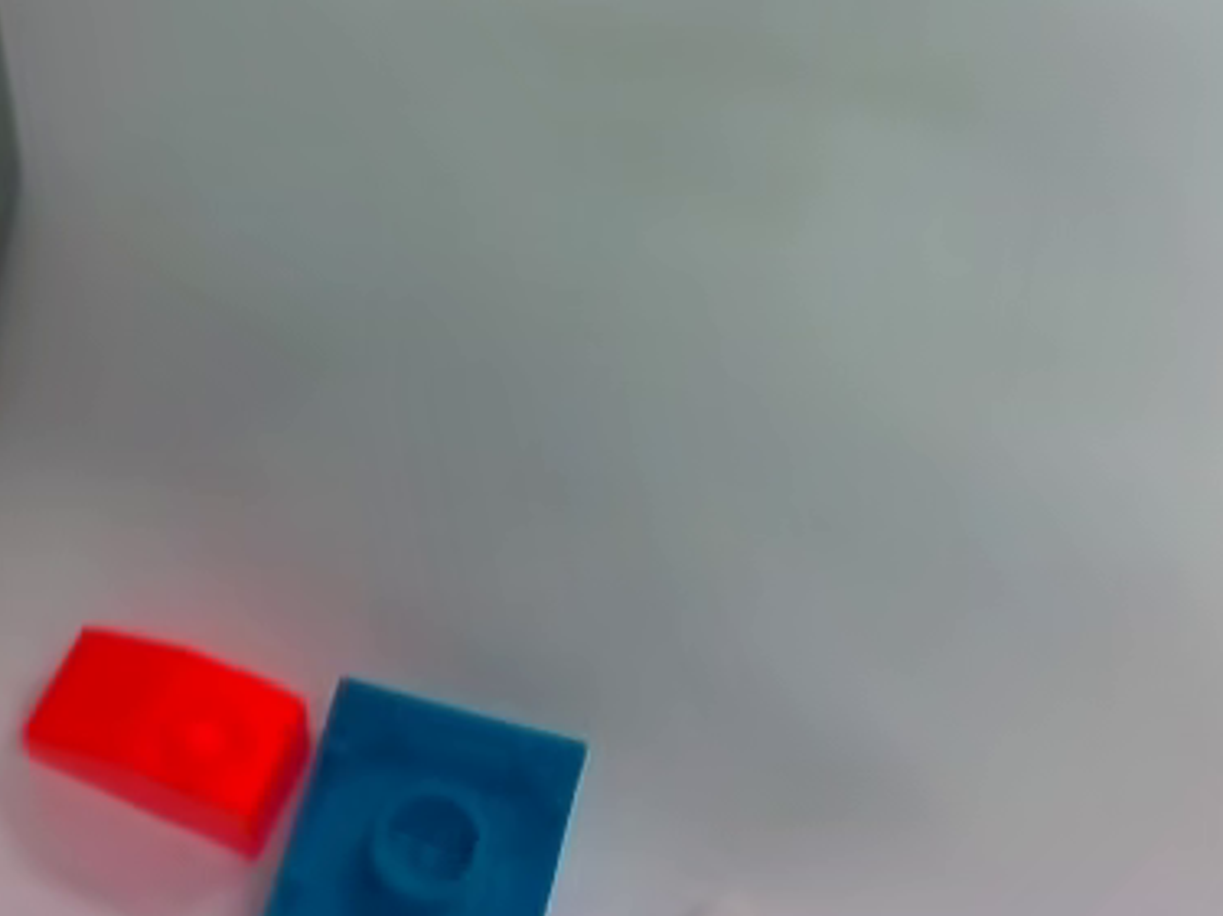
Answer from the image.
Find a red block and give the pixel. (x=171, y=735)
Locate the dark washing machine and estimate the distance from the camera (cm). not in this picture
